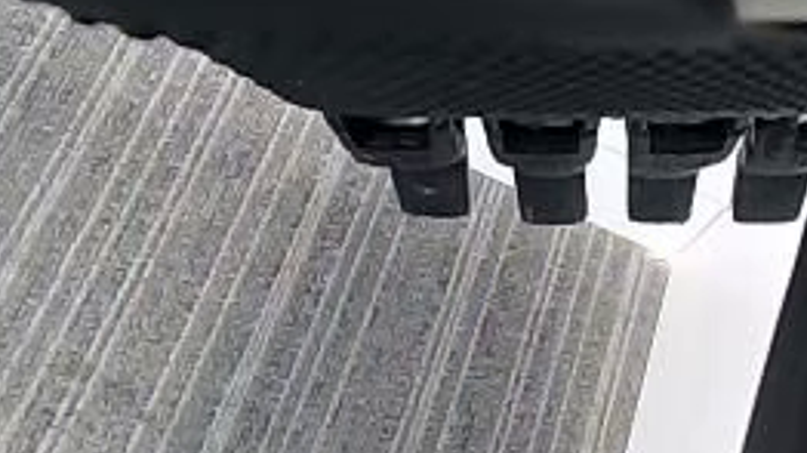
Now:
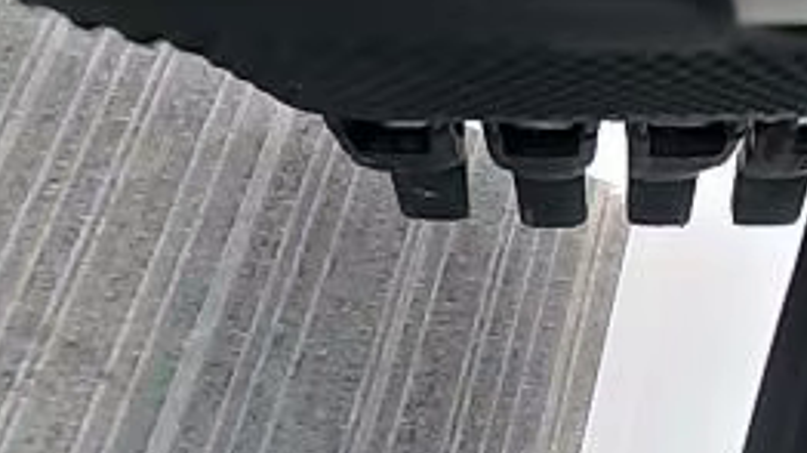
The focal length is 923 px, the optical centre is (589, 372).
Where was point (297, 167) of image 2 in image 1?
[342, 219]
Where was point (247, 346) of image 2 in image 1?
[286, 393]
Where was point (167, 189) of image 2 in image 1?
[216, 234]
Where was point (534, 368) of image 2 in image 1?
[567, 425]
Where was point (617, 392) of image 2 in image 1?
out of view
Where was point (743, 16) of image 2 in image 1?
on the gripper
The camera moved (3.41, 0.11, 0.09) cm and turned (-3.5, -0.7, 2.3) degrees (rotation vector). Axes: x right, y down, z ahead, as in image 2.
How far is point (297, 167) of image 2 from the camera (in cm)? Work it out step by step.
Same point in image 1: (342, 219)
Lens distortion: small
Corrected for the turn = (342, 219) rotated by (3.5, 0.7, -2.3) degrees = (344, 171)
Parallax in x = 344 - 297 = 47 px
Pixels from centre = 344 - 589 = -245 px
Depth = (focal length * move right - pixels from centre * move ahead) / parallax = (923 * 3.41 - (-245) * 0.09) / 47 = (3147.43 - (-22.05)) / 47 = 3169.48 / 47 = 67.4 cm
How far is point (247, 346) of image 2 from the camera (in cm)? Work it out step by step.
Same point in image 1: (286, 393)
Lens distortion: small
Corrected for the turn = (286, 393) rotated by (3.5, 0.7, -2.3) degrees = (298, 349)
Parallax in x = 298 - 247 = 51 px
Pixels from centre = 298 - 589 = -291 px
Depth = (focal length * move right - pixels from centre * move ahead) / parallax = (923 * 3.41 - (-291) * 0.09) / 51 = (3147.43 - (-26.19)) / 51 = 3173.62 / 51 = 62.2 cm
